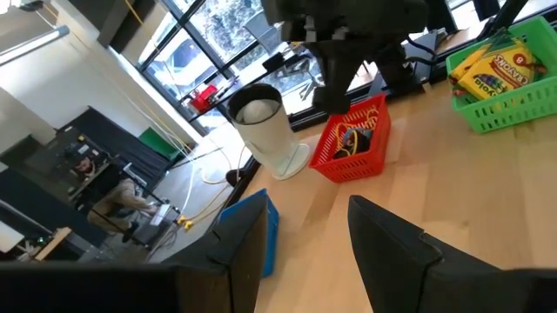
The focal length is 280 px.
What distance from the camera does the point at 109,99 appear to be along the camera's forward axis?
170.81 inches

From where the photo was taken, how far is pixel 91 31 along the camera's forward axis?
13.260 feet

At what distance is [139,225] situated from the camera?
354.7 centimetres

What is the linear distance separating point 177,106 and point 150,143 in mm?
789

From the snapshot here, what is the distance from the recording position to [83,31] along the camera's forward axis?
3.993 meters

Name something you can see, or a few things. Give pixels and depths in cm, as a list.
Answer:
- crayon box (495, 69): 35.8 cm
- red basket (357, 143): 43.4 cm

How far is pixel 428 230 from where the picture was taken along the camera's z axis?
31.3cm

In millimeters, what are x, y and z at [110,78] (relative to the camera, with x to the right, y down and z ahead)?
(-2618, -1236, 4276)

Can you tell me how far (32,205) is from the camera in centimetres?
292.4

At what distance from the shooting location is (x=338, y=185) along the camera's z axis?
0.474 m

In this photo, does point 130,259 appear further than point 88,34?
No

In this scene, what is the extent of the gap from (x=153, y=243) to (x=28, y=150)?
8.335 ft

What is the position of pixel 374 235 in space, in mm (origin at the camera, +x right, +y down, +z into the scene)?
(27, 22, 82)

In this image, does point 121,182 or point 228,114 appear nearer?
point 228,114

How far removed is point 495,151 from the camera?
1.086 ft

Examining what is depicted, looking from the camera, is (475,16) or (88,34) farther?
(88,34)

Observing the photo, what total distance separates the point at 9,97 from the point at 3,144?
2.131 feet

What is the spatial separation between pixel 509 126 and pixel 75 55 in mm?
5092
